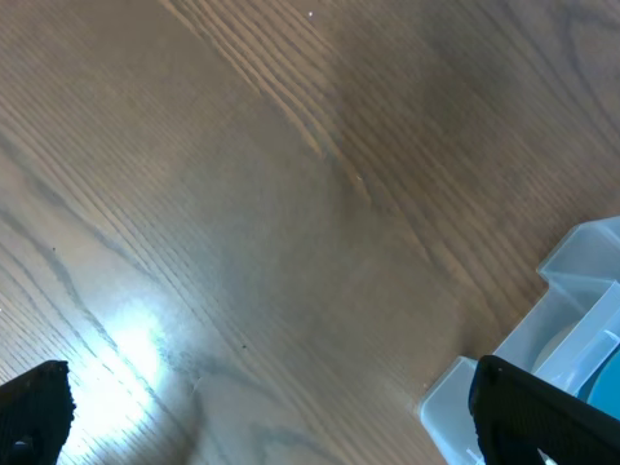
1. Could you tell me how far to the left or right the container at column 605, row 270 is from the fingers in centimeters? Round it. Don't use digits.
Thirty-one centimetres to the right
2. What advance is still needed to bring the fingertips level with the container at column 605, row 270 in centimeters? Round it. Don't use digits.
Twenty-five centimetres
